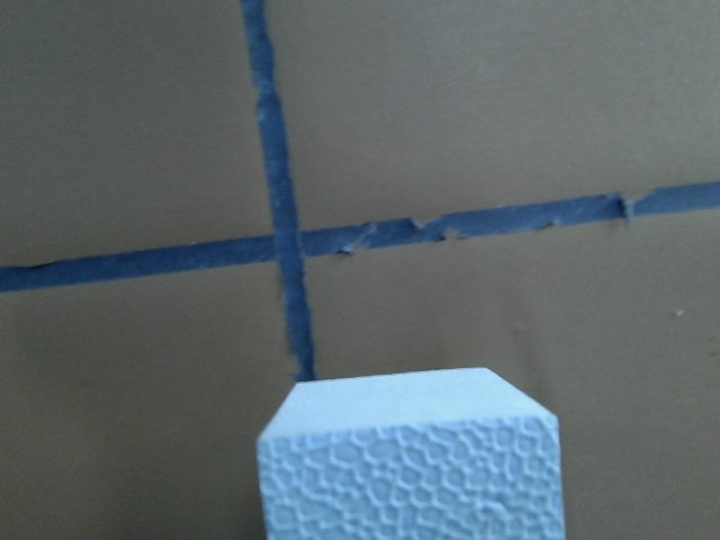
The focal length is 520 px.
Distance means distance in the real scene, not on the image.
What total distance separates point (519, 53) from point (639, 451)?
15.3 centimetres

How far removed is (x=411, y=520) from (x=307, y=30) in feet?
0.556

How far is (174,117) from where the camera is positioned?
0.638 feet

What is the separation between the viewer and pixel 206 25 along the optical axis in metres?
0.196

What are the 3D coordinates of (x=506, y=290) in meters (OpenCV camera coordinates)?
(0.053, 0.008, 0.191)

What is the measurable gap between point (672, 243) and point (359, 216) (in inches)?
4.54

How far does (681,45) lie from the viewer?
19.3cm

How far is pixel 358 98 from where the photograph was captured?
19.4 centimetres

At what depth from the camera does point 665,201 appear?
0.191m

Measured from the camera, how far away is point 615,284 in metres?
0.190

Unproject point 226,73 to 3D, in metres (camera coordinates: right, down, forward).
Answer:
(-0.050, -0.073, 0.195)

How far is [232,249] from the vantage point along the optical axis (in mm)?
192

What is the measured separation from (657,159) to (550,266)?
0.056 m

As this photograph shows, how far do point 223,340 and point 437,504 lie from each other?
0.366 ft

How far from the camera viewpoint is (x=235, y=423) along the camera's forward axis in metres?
0.190

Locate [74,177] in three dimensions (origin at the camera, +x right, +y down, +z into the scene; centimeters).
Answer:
(-10.7, -3.4, 19.4)

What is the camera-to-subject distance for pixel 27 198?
0.194 m

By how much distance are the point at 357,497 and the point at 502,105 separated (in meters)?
0.149
